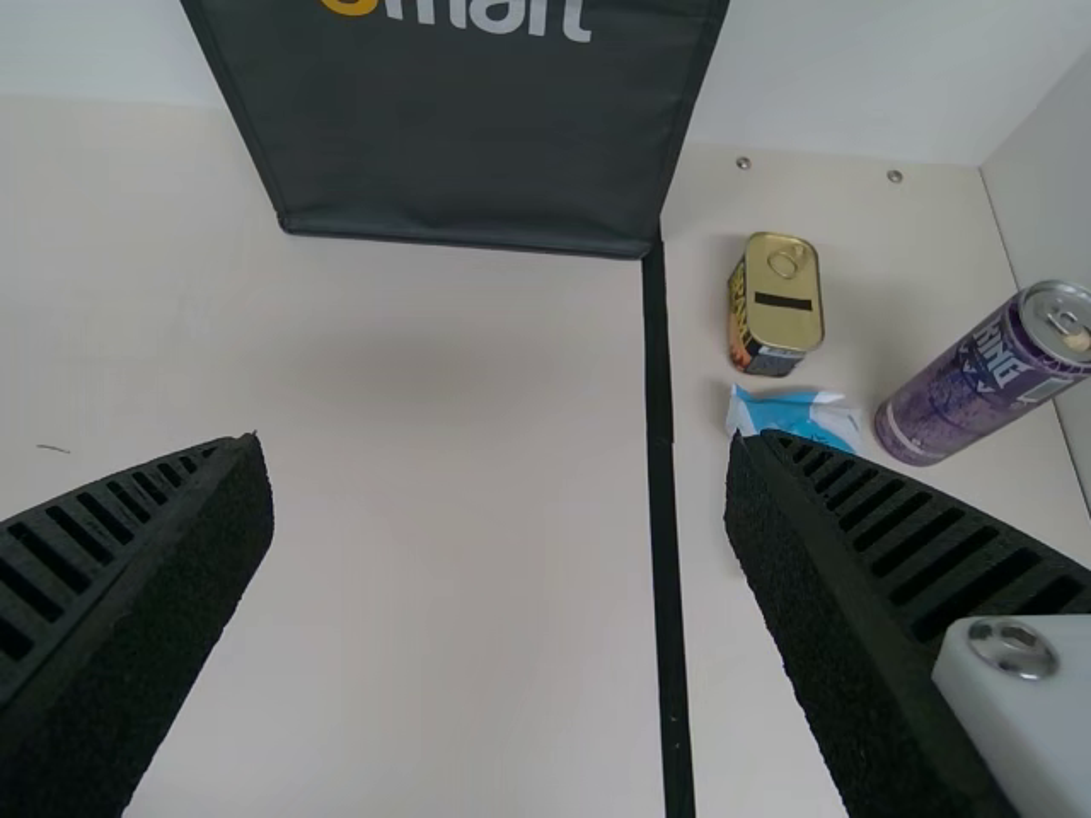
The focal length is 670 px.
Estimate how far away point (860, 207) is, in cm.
58.1
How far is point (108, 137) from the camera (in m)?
0.554
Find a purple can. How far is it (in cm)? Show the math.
Position in the image: (979, 379)
Edge pixels: (965, 334), (1014, 419)
Size in pixels = √((1014 − 965)² + (419 − 334)²) = 98 px
True size ≈ 5.7 cm
Distance = focal length × true size / size in pixels = 670 × 5.7 / 98 = 39.0 cm
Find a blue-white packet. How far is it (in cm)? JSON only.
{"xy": [798, 414], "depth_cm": 43.7}
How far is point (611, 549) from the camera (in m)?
0.437
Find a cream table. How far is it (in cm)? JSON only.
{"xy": [461, 597], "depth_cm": 41.7}
